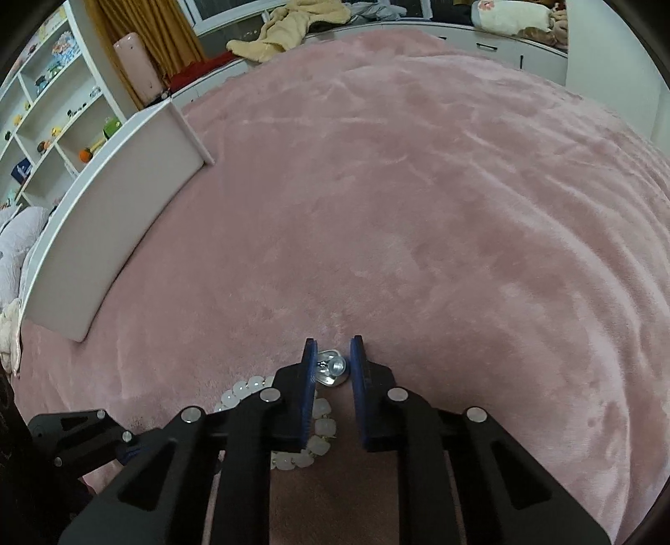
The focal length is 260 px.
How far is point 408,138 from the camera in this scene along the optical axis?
7.87 inches

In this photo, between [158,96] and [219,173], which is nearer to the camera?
[219,173]

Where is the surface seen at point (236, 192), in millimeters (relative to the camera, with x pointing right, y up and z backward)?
(-89, 73, -215)

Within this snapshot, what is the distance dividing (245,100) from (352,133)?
24.6cm

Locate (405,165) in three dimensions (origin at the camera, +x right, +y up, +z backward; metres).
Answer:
(0.054, 0.083, -0.181)

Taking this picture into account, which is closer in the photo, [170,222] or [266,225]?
[266,225]

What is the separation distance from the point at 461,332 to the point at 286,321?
0.093m

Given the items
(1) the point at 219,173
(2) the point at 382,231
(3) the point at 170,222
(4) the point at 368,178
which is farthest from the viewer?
(1) the point at 219,173

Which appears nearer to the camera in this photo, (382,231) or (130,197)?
(382,231)

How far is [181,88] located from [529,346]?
5.938 ft

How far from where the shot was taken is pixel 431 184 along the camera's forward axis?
6.50 inches

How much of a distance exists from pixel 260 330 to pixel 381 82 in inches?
13.35

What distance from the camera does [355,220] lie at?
162mm

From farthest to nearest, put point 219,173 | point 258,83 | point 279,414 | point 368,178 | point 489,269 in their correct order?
point 258,83
point 219,173
point 368,178
point 489,269
point 279,414

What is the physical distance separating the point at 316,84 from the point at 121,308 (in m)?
0.380

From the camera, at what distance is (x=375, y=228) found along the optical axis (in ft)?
0.512

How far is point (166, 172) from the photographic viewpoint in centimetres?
22.7

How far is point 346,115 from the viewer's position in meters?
0.247

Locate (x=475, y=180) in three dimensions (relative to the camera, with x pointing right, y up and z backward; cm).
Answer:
(10.1, 6.7, -15.8)

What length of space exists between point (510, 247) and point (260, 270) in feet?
0.508

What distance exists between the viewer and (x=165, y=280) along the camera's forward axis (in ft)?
0.596

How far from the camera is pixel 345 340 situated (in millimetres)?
126

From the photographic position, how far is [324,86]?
0.967 ft
